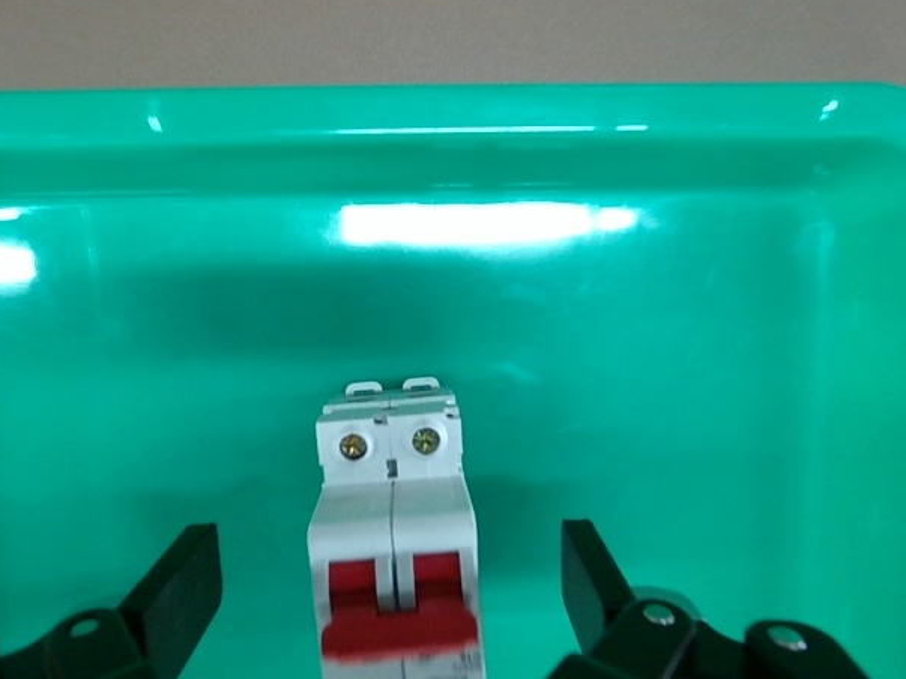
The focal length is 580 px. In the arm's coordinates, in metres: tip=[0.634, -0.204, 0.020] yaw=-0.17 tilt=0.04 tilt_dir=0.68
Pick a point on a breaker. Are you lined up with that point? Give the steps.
Breaker: at (392, 552)
Going straight down, the gripper lands at: (390, 532)
Error right in the image ≈ 0.001 m
Error up in the image ≈ 0.009 m, ignoring height (the point only appears below the landing spot because of the viewpoint)
Image right, in the arm's axes = (cos(yaw), sin(yaw)) = (cos(-0.17), sin(-0.17)) = (0.986, -0.169)
Image up, in the arm's axes = (-sin(yaw), cos(yaw)) = (0.169, 0.986)
Move = error right × image right + error up × image up = 0.001 × (0.986, -0.169) + 0.009 × (0.169, 0.986) = (0.003, 0.009) m
Goal = tip + move = (0.634, -0.204) + (0.003, 0.009) = (0.637, -0.195) m
Distance to move = √(0.003² + 0.009²) = 0.009 m
Lined up (within 0.02 m)? 0.009 < 0.02, so yes
